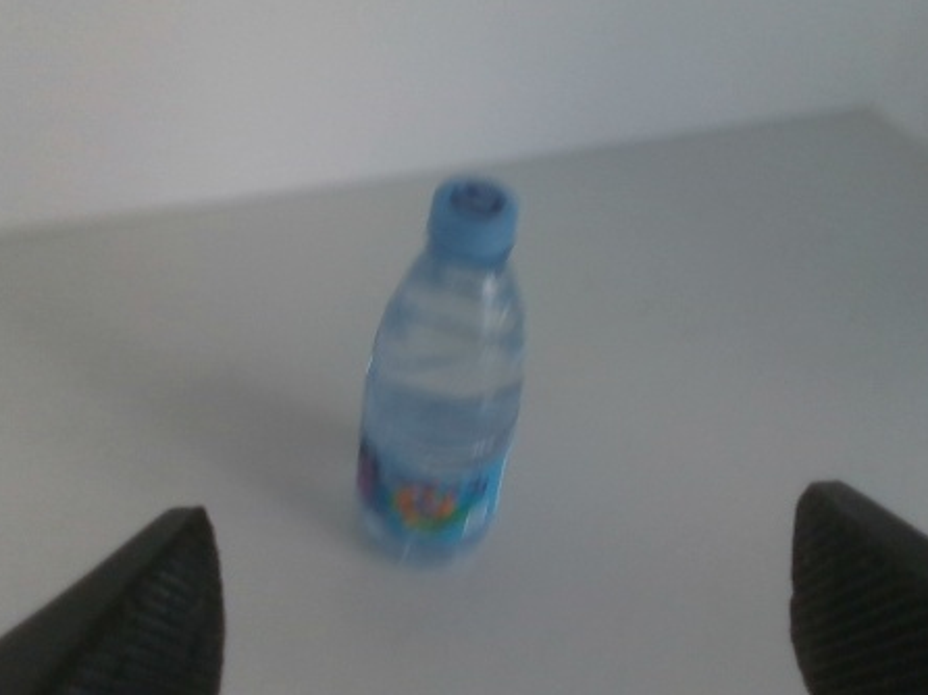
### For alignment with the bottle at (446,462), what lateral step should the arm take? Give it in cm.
Best guess: 1.9 cm to the left.

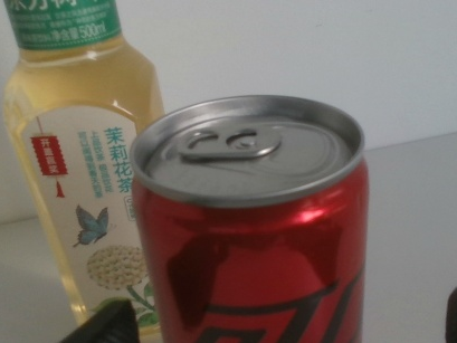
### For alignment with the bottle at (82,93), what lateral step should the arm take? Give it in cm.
Best guess: 7.9 cm to the left.

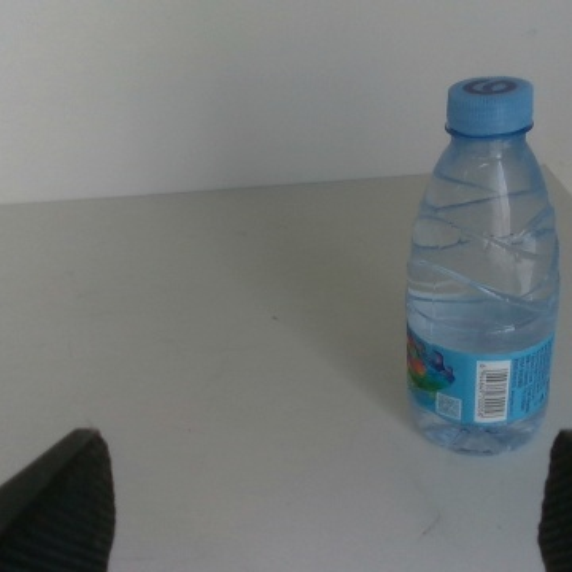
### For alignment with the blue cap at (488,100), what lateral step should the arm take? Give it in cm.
Best guess: 6.5 cm to the right.

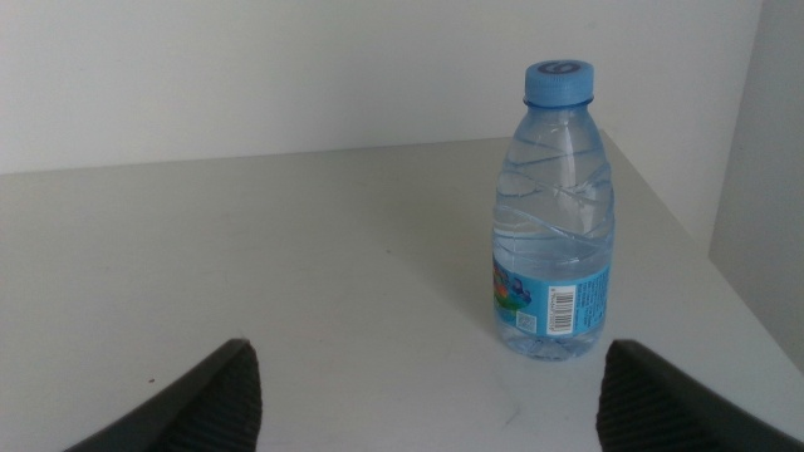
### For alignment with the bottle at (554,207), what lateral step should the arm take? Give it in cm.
Best guess: 7.2 cm to the right.

